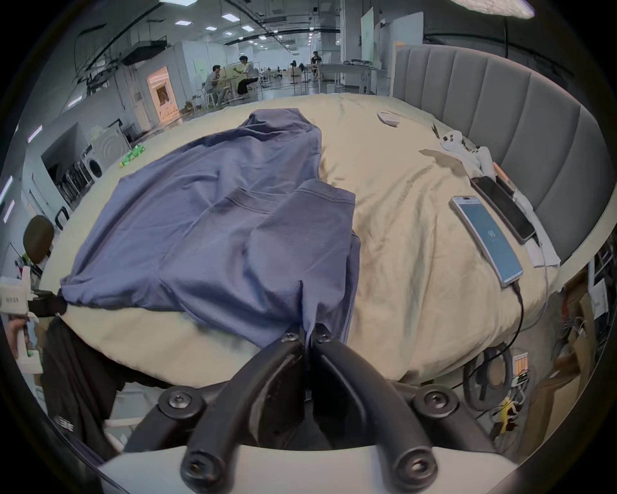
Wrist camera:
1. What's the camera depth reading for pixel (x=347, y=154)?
about 29.3 centimetres
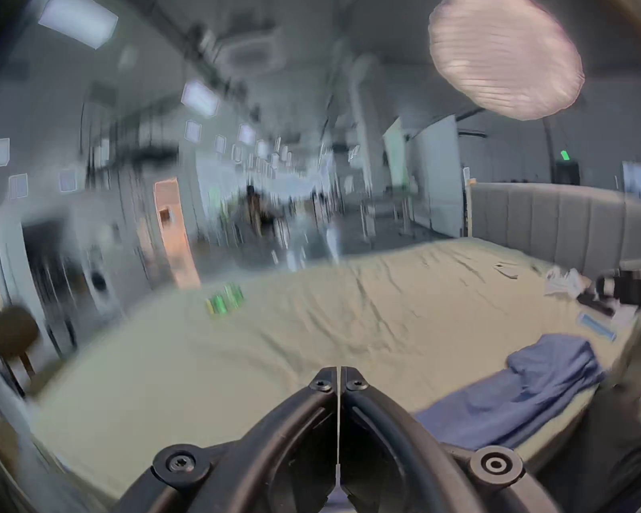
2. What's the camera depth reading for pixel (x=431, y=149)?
about 314.4 centimetres
